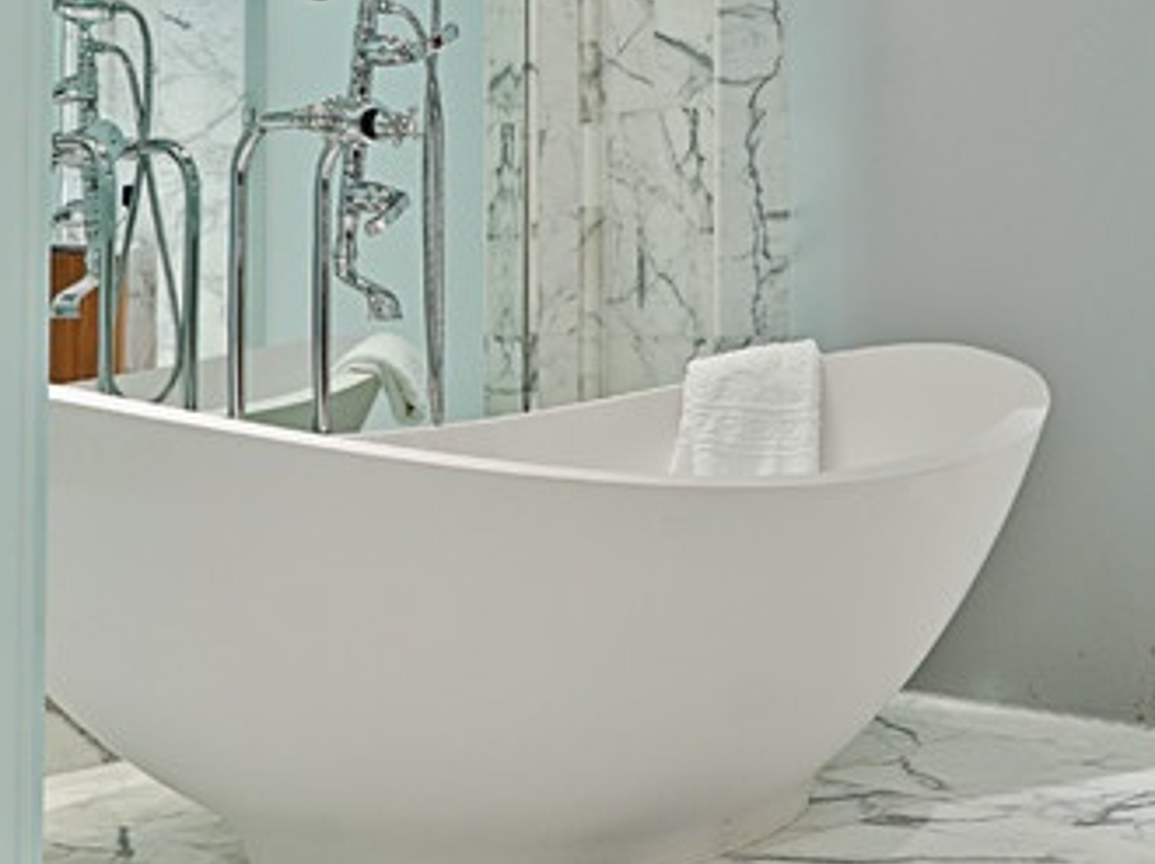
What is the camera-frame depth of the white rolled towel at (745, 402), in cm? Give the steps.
Opposite edges: (678, 414), (822, 413)
Actual span parallel to the image plane ≈ 21.7 cm
Span in the image = √((822 − 678)² + (414 − 413)²) = 144 px
Focal length ≈ 2120 px
Distance = focal length × actual span ÷ span in the image = 2120 × 21.7 ÷ 144 = 319.5 cm
